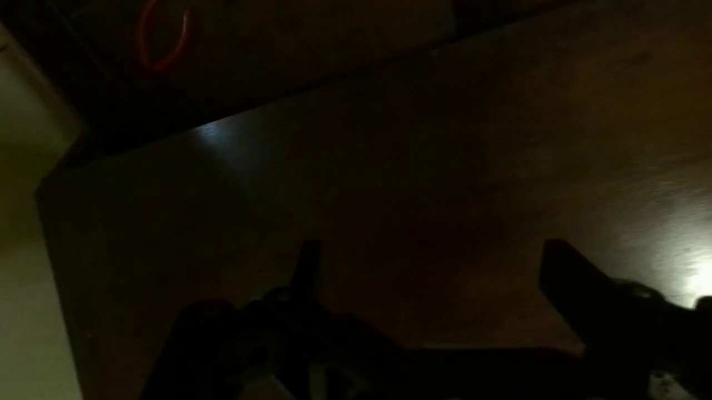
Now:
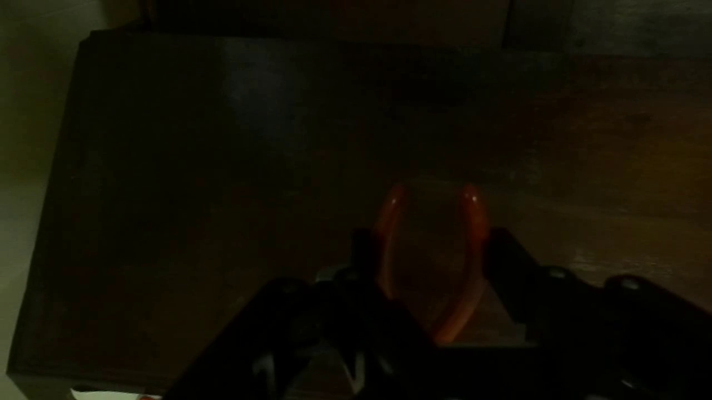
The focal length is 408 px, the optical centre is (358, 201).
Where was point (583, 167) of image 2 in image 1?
[594, 137]
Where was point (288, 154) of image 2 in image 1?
[285, 235]
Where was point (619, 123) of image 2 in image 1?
[617, 74]
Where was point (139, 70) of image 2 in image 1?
[102, 202]
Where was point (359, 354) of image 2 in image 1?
on the gripper
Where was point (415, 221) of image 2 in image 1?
[440, 258]
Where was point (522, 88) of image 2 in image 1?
[498, 74]
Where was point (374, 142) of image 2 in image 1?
[366, 191]
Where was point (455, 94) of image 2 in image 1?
[430, 107]
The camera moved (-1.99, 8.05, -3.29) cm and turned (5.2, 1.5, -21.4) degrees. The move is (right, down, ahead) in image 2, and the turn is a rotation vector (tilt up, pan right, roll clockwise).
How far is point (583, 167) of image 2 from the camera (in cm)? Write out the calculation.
Match in image 1: (594, 137)
Lens distortion: small
With the camera's turn undone = (594, 137) rotated by (-5.2, -1.5, 21.4) degrees = (580, 261)
Disparity in y = 261 - 167 = 94 px
Pixels from centre = 261 - 201 = 60 px
Depth = (focal length * move down - pixels from centre * move ahead) / disparity = (408 * 8.05 - 60 * (-3.29)) / 94 = (3284.4 - (-197.4)) / 94 = 3481.8 / 94 = 37.0 cm
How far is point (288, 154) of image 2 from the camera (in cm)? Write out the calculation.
Match in image 1: (285, 235)
Lens distortion: small
With the camera's turn undone = (285, 235) rotated by (-5.2, -1.5, 21.4) degrees = (259, 241)
Disparity in y = 241 - 154 = 87 px
Pixels from centre = 241 - 201 = 40 px
Depth = (focal length * move down - pixels from centre * move ahead) / disparity = (408 * 8.05 - 40 * (-3.29)) / 87 = (3284.4 - (-131.6)) / 87 = 3416 / 87 = 39.3 cm
